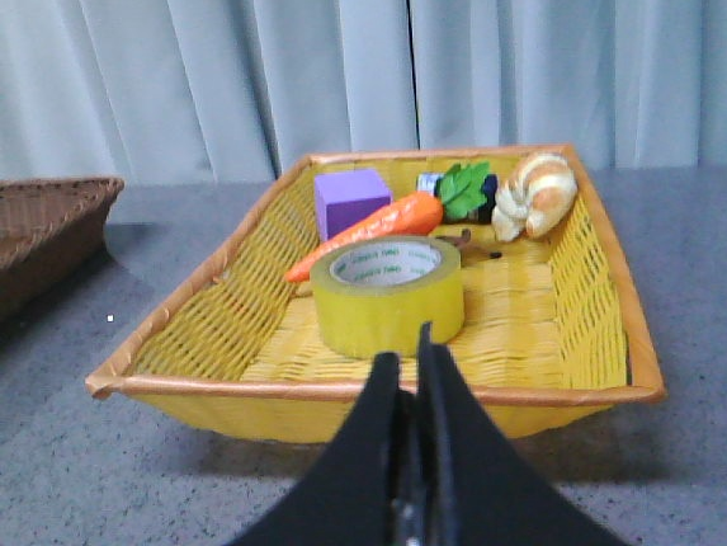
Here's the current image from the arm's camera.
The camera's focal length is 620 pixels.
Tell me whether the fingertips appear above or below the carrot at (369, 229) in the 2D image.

Below.

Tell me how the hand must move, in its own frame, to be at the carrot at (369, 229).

Left by 3.3cm, down by 11.3cm, forward by 38.6cm.

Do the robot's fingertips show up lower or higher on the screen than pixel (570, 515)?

Higher.

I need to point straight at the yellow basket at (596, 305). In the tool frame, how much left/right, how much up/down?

Right by 11.7cm, down by 11.3cm.

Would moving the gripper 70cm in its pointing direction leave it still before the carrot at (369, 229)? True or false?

False.

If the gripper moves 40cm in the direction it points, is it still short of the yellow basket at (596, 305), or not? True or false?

False.

